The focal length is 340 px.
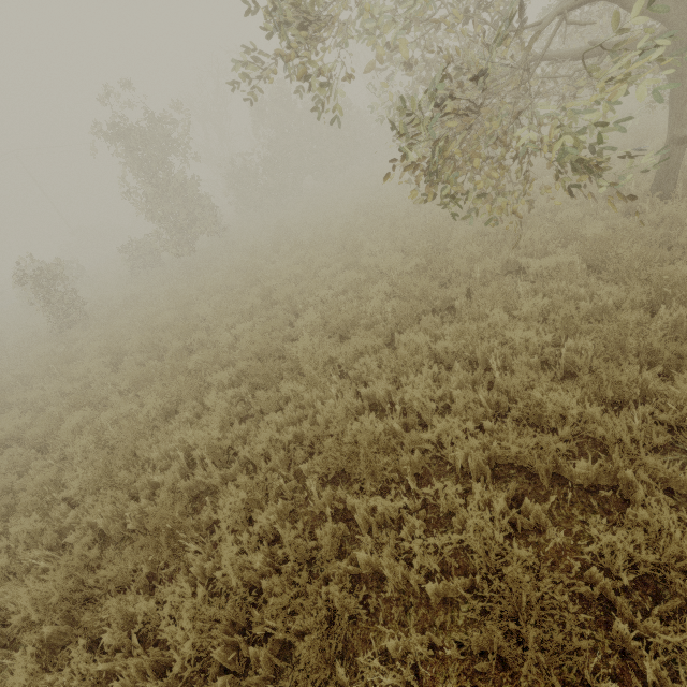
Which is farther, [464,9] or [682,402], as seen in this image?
[464,9]

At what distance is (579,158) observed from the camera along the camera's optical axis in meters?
4.36

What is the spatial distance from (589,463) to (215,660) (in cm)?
384

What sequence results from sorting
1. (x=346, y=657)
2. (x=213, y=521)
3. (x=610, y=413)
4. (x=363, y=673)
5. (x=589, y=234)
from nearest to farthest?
1. (x=363, y=673)
2. (x=346, y=657)
3. (x=610, y=413)
4. (x=213, y=521)
5. (x=589, y=234)

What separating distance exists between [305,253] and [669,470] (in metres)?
11.5

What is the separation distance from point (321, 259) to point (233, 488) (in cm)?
788

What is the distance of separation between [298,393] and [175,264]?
619 inches

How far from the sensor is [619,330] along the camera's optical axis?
15.3ft

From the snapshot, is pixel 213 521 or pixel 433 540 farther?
pixel 213 521

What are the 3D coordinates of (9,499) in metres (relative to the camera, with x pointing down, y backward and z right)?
(2.60, -5.73, -5.57)

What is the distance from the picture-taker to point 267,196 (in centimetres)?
2236

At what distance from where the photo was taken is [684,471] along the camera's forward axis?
9.80 ft

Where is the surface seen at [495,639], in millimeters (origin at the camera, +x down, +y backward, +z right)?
(2067, -2400, 1061)

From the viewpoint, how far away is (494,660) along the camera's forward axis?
2441 mm

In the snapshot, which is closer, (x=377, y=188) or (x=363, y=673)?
(x=363, y=673)

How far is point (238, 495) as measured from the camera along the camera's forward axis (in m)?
4.10

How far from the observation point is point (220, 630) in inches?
122

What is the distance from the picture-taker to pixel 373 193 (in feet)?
57.1

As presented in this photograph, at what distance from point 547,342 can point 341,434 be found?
129 inches

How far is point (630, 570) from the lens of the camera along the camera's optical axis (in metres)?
2.70

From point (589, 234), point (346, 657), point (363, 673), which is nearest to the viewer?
point (363, 673)

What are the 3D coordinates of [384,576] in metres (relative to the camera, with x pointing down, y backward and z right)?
(2.25, -3.31, 0.40)

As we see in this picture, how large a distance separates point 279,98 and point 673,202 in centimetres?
2204
